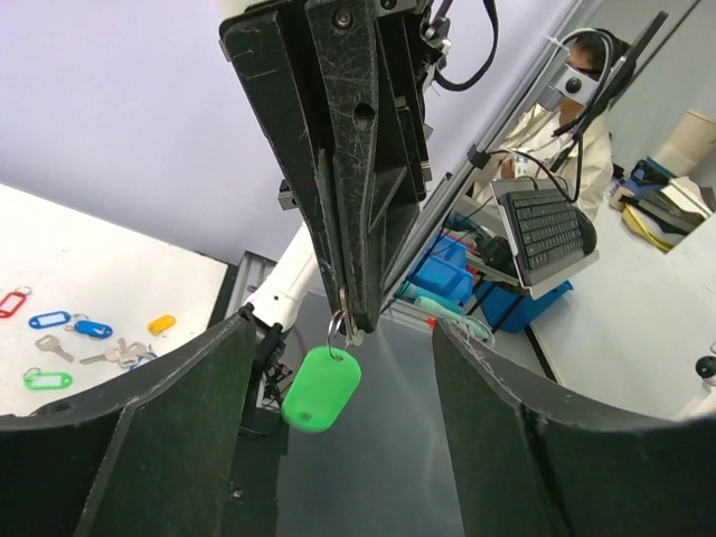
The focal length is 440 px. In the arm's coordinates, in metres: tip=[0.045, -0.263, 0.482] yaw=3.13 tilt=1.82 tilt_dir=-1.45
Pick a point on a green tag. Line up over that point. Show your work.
Green tag: at (327, 379)
Where the gripper would land: (298, 387)
Offset right in the picture ≈ 0.009 m
Offset up in the picture ≈ 0.003 m
Picture right, in the arm's axes = (cos(yaw), sin(yaw)) = (cos(3.13), sin(3.13)) = (-1.000, 0.012)
Picture up, in the arm's axes = (-sin(yaw), cos(yaw)) = (-0.012, -1.000)
Move = offset right × picture right + offset up × picture up = 0.009 × (-1.000, 0.012) + 0.003 × (-0.012, -1.000) = (-0.009, -0.003) m
New position = tip + move = (0.045, -0.263) + (-0.009, -0.003) = (0.036, -0.266) m
Distance to move = √((-0.009)² + (-0.003)²) = 0.009 m
Lined up to begin with (within 0.02 m)? 0.009 < 0.02, so yes
